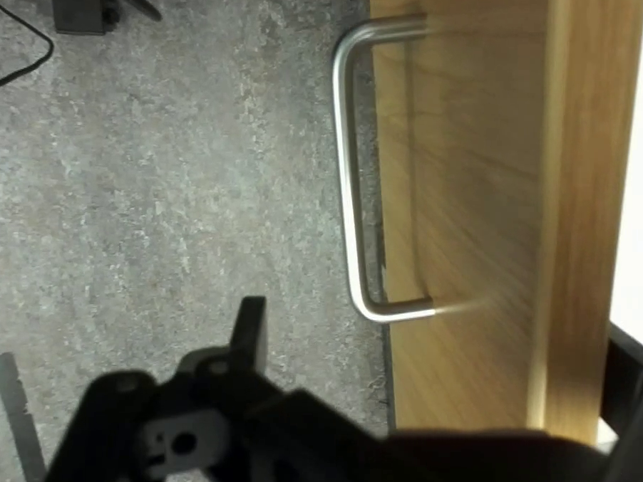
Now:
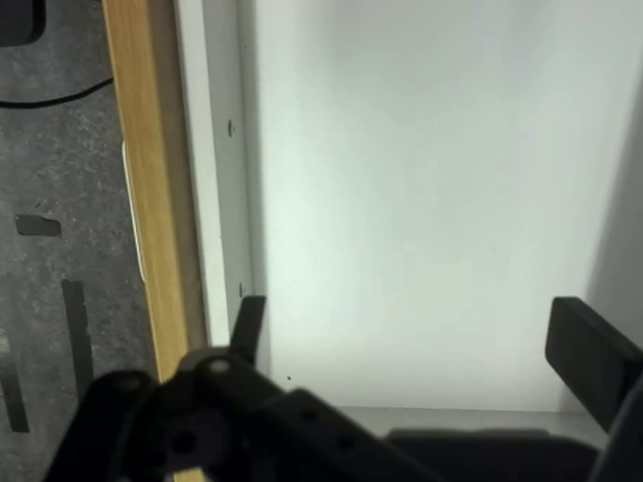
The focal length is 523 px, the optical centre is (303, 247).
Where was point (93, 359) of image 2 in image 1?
[40, 440]
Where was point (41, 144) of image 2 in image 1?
out of view
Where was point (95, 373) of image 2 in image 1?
[44, 456]
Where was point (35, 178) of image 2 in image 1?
out of view
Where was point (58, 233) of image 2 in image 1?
out of view
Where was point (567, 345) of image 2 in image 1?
on the gripper
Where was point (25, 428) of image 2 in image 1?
out of view
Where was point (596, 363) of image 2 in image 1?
on the gripper
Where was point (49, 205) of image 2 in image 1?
out of view
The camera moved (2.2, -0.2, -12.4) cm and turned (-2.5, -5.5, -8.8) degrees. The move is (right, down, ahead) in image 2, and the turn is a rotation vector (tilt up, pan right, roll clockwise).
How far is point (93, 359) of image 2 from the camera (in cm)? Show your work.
Same point in image 1: (40, 440)
Lens distortion: small
With the camera's turn undone = (40, 440) rotated by (2.5, 5.5, 8.8) degrees = (80, 371)
Disparity in x = 80 - 93 = -13 px
Pixels from centre = 80 - 303 = -223 px
Depth = (focal length * move right - pixels from centre * move ahead) / disparity = (523 * 2.2 - (-223) * (-12.4)) / (-13) = (1150.6 - 2765.2) / (-13) = -1614.6 / (-13) = 124.2 cm
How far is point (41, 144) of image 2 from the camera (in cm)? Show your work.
Same point in image 1: out of view, so can't triangulate
Depth: about 101.8 cm
